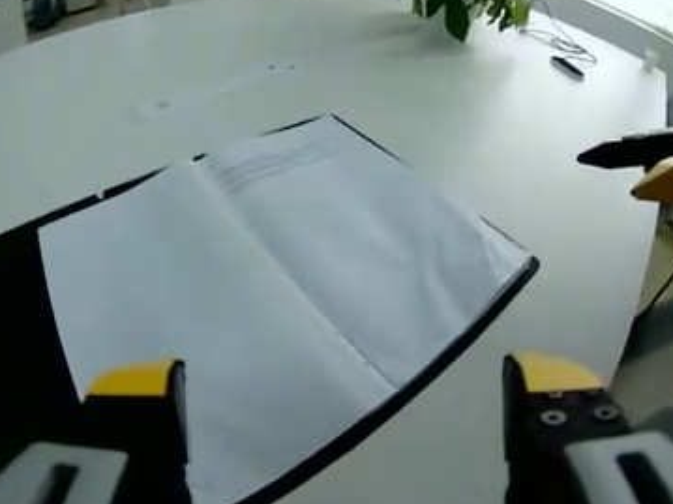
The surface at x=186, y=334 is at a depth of 26cm.
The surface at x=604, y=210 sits 42cm from the camera.
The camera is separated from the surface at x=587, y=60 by 95cm.
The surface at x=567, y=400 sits 8cm from the camera.
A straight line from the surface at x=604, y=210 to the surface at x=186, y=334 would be 48cm long.
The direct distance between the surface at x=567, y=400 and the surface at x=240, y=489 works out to 19cm.
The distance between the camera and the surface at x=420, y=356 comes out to 27cm.
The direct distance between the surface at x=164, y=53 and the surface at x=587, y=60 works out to 119cm.
